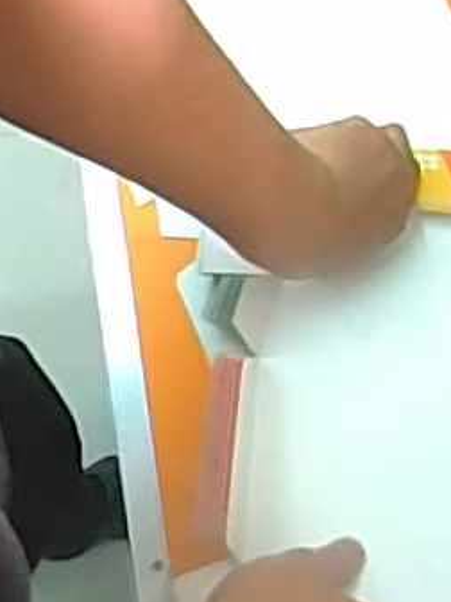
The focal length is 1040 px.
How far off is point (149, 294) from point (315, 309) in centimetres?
9.5

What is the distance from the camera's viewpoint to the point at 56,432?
128.4cm

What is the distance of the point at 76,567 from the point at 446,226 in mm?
892

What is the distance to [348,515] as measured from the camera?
1.762ft

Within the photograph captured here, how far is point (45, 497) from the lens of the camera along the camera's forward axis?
1279 millimetres

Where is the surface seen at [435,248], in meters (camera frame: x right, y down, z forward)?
(0.118, -0.030, 0.579)

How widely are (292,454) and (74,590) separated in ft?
2.754

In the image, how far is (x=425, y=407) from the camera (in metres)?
0.556

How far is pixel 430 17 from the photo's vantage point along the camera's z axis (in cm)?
67.9

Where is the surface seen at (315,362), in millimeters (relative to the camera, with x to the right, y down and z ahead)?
(49, 33, 565)

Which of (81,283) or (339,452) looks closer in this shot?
(339,452)

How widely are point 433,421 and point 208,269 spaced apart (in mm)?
145

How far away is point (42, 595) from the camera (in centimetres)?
130.7

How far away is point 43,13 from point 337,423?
1.033 feet

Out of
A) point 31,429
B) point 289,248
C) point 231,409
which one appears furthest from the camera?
point 31,429

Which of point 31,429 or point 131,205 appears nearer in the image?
point 131,205

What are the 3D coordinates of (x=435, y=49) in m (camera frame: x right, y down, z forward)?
(0.140, -0.168, 0.686)

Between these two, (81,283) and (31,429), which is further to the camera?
(81,283)

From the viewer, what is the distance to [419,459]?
1.790 feet

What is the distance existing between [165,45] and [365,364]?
0.270 m

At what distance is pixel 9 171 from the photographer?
4.733ft

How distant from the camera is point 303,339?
56.7 centimetres

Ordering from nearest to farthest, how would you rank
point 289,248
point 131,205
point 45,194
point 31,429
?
point 289,248
point 131,205
point 31,429
point 45,194
